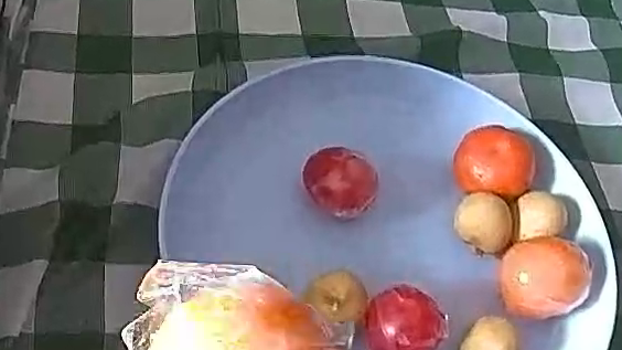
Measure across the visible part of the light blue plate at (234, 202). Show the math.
Physical span: about 19.8 cm
Opposite edges: (212, 107), (609, 343)
Span in pixels = sqrt((609 - 212)^2 + (343 - 107)^2) = 462 px
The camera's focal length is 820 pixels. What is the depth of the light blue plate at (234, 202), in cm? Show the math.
Distance from the camera = focal length * physical span / span in pixels = 820 * 19.8 / 462 = 35.1 cm
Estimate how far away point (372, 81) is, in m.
0.386
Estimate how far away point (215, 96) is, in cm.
38.0
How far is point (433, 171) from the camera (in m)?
0.373
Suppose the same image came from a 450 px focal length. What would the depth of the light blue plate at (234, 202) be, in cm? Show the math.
Distance from the camera = focal length * physical span / span in pixels = 450 * 19.8 / 462 = 19.3 cm
